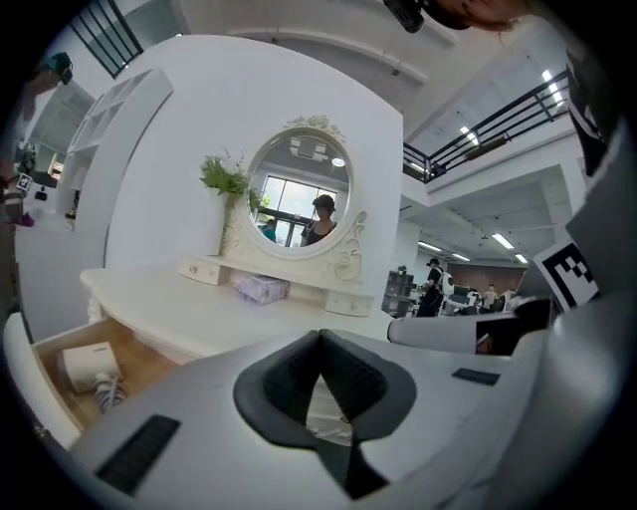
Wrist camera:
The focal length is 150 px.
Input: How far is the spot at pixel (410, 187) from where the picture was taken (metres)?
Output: 2.429 metres
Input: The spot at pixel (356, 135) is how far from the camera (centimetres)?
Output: 62.6 centimetres
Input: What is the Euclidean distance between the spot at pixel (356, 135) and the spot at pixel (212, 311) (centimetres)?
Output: 90.3 centimetres
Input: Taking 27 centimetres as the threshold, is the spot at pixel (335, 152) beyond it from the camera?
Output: Yes
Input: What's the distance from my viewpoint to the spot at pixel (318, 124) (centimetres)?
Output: 58.0 centimetres
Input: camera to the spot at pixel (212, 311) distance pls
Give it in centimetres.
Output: 29.1 centimetres
